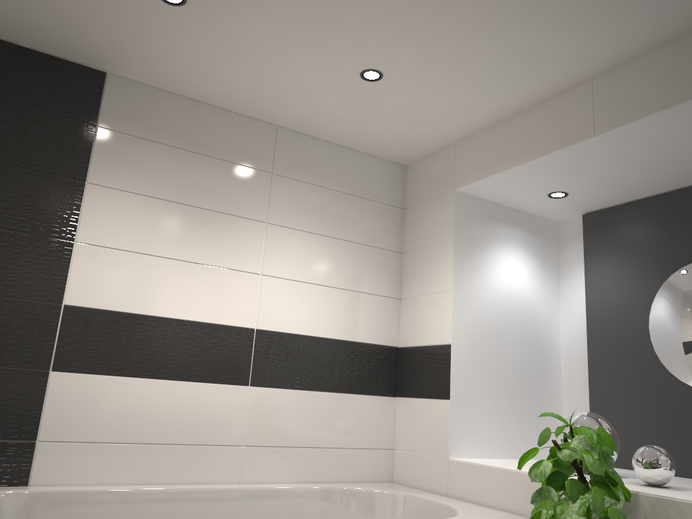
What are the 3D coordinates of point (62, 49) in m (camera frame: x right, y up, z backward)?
(-1.28, 0.86, -2.70)

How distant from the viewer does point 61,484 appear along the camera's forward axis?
245cm

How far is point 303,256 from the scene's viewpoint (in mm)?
3238

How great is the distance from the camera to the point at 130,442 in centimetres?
261

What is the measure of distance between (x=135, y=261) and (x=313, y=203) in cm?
102

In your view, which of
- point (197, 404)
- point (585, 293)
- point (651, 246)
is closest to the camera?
point (197, 404)

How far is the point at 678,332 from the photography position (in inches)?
113

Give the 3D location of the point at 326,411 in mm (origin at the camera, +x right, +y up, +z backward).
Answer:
(-104, -901, -3137)

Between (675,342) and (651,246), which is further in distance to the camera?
(651,246)

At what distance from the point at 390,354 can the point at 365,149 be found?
47.4 inches

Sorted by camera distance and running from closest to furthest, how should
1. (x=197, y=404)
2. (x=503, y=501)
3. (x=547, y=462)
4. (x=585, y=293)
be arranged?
(x=547, y=462)
(x=503, y=501)
(x=197, y=404)
(x=585, y=293)

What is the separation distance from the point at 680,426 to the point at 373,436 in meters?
1.50

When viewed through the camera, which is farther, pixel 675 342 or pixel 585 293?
pixel 585 293

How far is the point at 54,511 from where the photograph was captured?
233cm

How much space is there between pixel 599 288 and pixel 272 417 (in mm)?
1919

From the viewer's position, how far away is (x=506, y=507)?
8.46 feet

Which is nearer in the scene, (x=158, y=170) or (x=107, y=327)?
(x=107, y=327)

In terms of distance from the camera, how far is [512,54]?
98.5 inches

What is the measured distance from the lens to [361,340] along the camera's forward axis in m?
3.33

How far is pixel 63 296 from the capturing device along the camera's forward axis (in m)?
2.58

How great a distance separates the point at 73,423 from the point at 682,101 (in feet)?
9.00

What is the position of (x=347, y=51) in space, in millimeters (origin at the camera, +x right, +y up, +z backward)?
(7, 807, -2560)

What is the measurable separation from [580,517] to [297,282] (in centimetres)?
175
